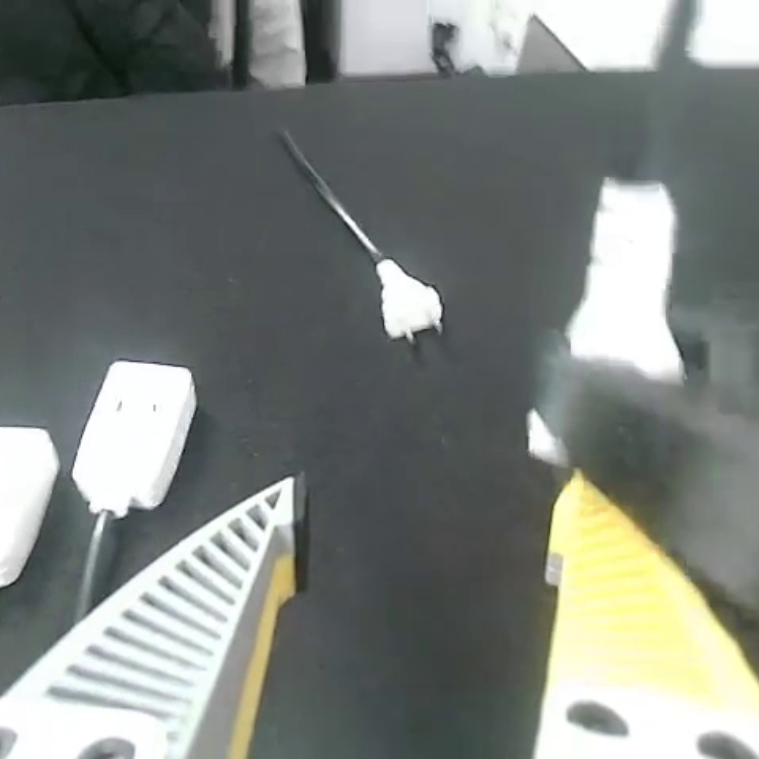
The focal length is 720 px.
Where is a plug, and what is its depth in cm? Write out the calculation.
Pixel: (410, 304)
Opposite edges: (382, 302), (437, 295)
Size in the image = sqrt((437 - 382)**2 + (302 - 295)**2) = 55 px
Physical size ~ 2.4 cm
Depth = focal length * physical size / size in the image = 720 * 2.4 / 55 = 31.4 cm
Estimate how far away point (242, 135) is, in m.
0.392
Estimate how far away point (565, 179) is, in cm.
38.4
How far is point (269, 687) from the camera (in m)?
0.211
